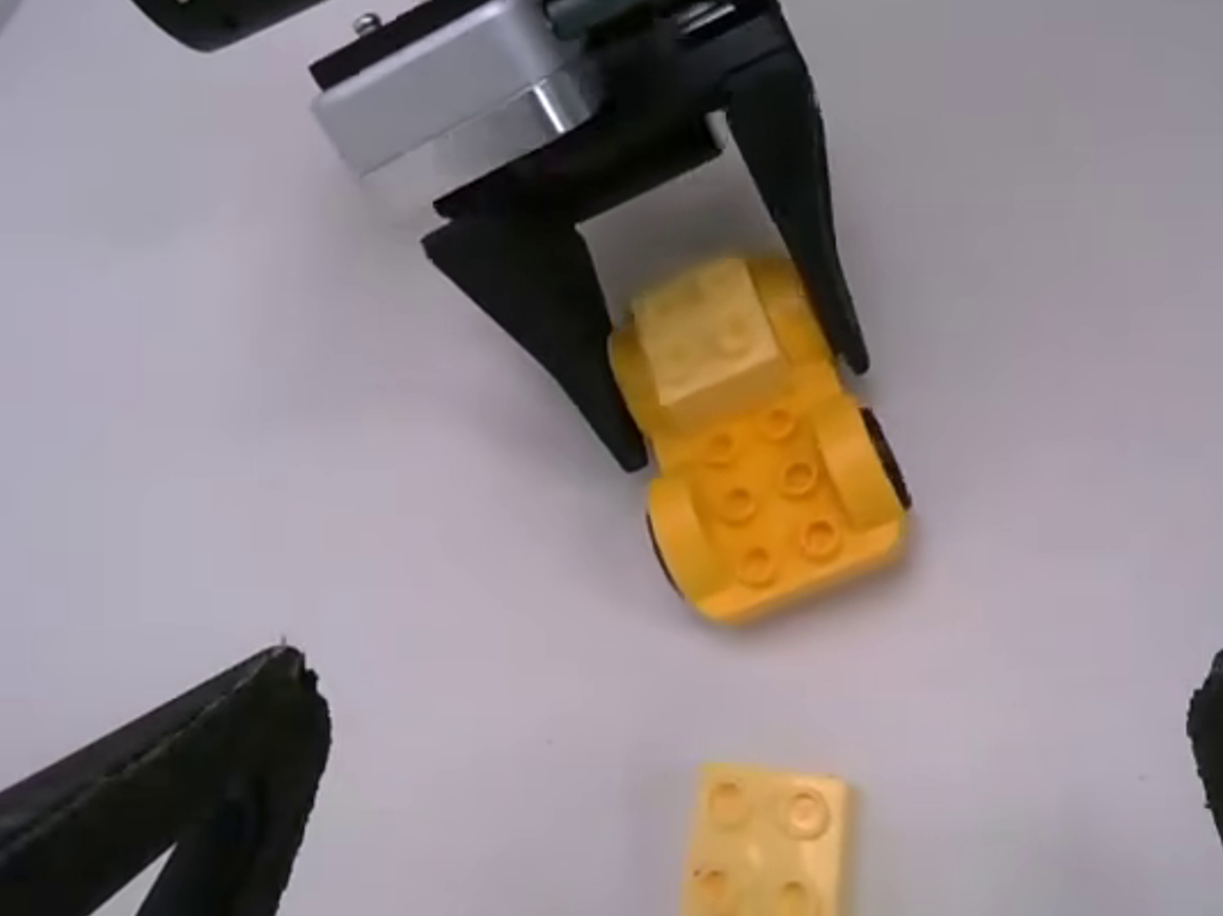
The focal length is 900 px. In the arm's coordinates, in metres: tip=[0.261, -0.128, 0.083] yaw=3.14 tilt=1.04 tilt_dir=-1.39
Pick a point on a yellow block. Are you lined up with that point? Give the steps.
Yellow block: at (768, 836)
Going straight down, the gripper lands at: (920, 819)
Gap right in the picture ≈ -0.029 m
Gap up in the picture ≈ -0.004 m
Picture right, in the arm's axes = (cos(yaw), sin(yaw)) = (cos(3.14), sin(3.14)) = (-1.000, 0.002)
Picture up, in the arm's axes = (-sin(yaw), cos(yaw)) = (-0.002, -1.000)
Move = gap right * picture right + gap up * picture up = -0.029 * (-1.000, 0.002) + (-0.004) * (-0.002, -1.000) = (0.029, 0.004) m
New position = tip + move = (0.261, -0.128) + (0.029, 0.004) = (0.290, -0.124) m
Distance to move = sqrt(0.029^2 + 0.004^2) = 0.029 m
Lined up (within 0.02 m)? 0.029 >= 0.02, so no
